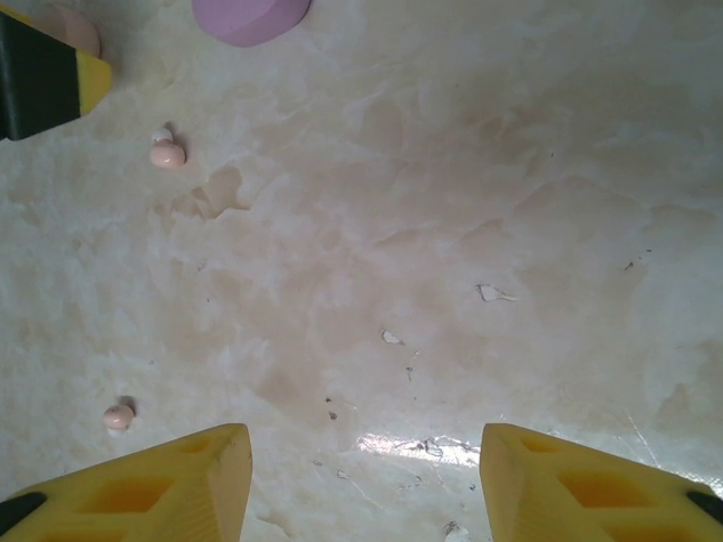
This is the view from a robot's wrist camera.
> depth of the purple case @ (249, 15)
Around 207 mm
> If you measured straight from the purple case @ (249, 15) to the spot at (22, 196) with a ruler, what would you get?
Around 275 mm
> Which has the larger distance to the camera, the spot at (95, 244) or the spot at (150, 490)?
The spot at (95, 244)
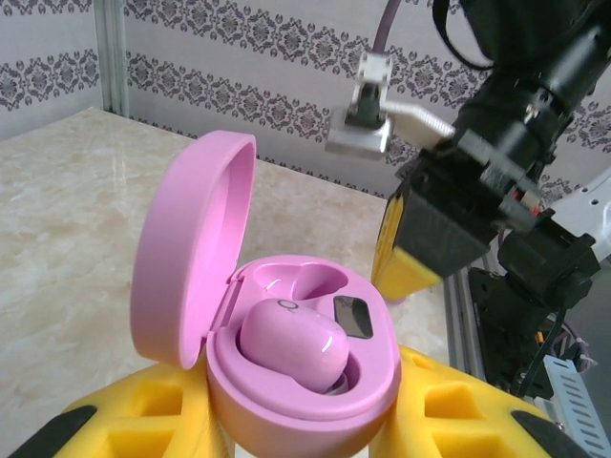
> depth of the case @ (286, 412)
Around 61 mm
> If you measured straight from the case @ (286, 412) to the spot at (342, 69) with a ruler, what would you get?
Around 686 mm
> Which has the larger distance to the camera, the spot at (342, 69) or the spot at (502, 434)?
The spot at (342, 69)
